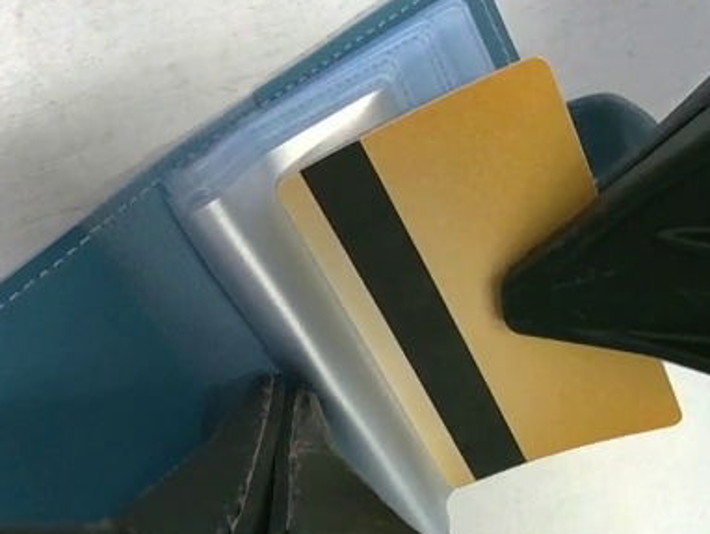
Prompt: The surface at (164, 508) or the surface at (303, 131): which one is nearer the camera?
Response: surface at (164, 508)

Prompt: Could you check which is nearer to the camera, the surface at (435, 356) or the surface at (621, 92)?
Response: surface at (435, 356)

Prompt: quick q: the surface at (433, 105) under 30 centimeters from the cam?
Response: Yes

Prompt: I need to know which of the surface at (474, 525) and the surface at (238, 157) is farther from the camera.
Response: surface at (474, 525)

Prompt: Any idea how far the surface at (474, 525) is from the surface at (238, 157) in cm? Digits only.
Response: 11.3

